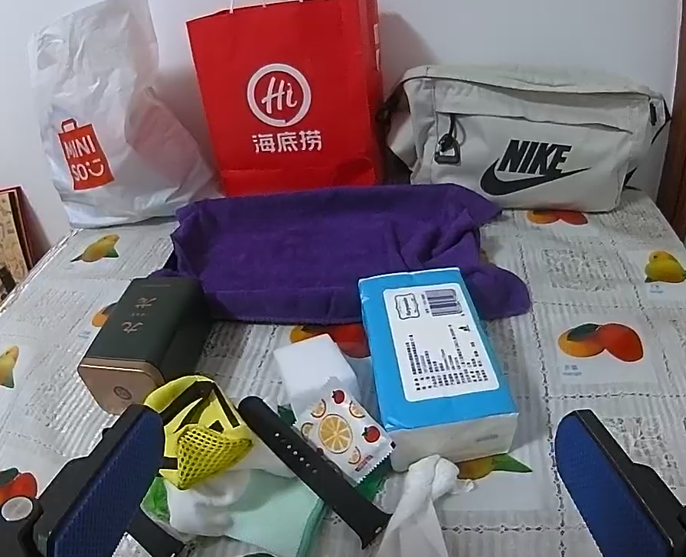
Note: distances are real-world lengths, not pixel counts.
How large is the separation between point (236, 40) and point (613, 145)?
0.497m

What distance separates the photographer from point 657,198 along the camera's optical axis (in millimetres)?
683

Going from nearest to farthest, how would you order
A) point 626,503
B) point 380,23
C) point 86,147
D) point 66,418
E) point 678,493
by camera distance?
point 626,503 → point 678,493 → point 66,418 → point 86,147 → point 380,23

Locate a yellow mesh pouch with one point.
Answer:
[200, 445]

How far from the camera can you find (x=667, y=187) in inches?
25.71

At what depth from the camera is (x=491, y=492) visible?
0.289 metres

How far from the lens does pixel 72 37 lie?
1.539 ft

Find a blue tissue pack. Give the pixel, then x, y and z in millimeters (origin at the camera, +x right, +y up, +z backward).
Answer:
(436, 353), at (66, -53, -326)

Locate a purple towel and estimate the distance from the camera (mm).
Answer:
(333, 253), 537 mm

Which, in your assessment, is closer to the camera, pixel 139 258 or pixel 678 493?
pixel 678 493

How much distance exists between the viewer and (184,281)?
0.421 m

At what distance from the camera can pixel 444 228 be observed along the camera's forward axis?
1.772 ft

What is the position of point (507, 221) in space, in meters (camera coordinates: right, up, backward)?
(0.209, 0.072, -0.569)

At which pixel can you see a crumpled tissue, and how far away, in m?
(417, 513), 0.269 m

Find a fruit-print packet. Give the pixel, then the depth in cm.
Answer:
[341, 432], 29.9 cm

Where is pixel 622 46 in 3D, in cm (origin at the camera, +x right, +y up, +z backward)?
(42.0, 35.2, -55.8)

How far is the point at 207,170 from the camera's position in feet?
2.184

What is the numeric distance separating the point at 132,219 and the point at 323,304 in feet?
1.239

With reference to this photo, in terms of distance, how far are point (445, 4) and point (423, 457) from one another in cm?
58.5

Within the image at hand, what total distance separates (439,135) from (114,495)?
567 millimetres

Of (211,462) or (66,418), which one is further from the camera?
(66,418)

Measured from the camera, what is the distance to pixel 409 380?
307 mm
